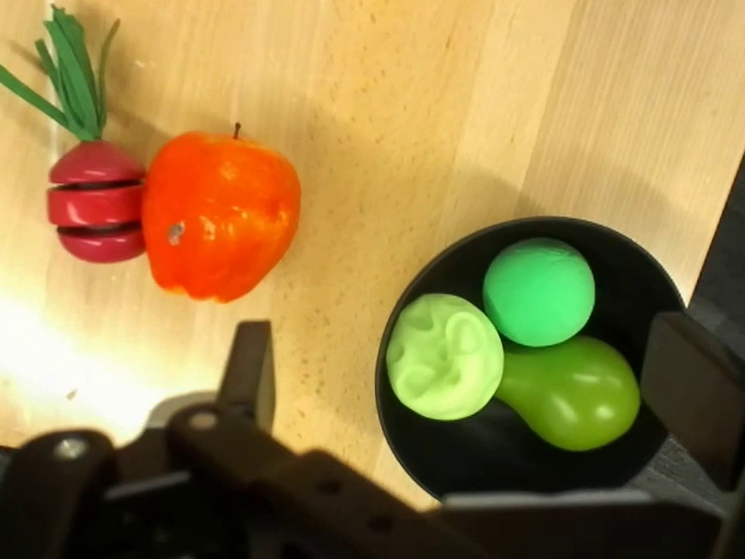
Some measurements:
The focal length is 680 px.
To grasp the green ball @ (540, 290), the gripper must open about 5.6 cm.
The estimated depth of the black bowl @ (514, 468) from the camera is 41.3 cm.
